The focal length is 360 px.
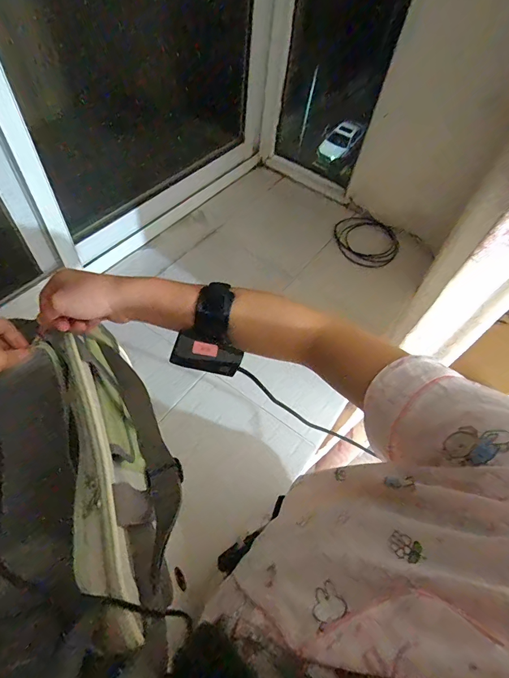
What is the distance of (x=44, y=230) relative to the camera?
0.625m

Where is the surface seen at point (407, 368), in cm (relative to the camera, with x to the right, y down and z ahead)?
(12.8, 2.4, 30.0)

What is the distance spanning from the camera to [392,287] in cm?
90.1

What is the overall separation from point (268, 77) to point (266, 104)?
62 mm

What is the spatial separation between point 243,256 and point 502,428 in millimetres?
789

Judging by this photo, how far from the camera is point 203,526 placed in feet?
1.826

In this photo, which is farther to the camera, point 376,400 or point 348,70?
point 348,70

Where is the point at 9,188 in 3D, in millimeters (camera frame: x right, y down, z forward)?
(-376, -232, 551)

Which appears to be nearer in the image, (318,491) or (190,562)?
(318,491)

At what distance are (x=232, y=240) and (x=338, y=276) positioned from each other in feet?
0.990

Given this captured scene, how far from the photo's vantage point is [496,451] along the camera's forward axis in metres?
0.223

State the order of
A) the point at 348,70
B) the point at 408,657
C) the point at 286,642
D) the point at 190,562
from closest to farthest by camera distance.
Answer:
1. the point at 408,657
2. the point at 286,642
3. the point at 190,562
4. the point at 348,70

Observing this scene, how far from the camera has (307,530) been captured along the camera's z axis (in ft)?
1.028

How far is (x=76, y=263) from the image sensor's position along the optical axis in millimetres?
704

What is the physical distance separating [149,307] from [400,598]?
0.312m

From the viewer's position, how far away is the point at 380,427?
30.6 centimetres

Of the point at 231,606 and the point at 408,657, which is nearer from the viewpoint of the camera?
the point at 408,657

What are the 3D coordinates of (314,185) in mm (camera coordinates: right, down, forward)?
(171, -441, 1028)

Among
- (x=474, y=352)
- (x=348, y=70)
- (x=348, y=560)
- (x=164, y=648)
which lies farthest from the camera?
(x=474, y=352)

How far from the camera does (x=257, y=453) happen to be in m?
0.620

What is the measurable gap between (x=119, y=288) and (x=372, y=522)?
31.0 cm

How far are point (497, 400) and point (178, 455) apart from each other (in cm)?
48.4

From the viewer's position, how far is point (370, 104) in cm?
79.1
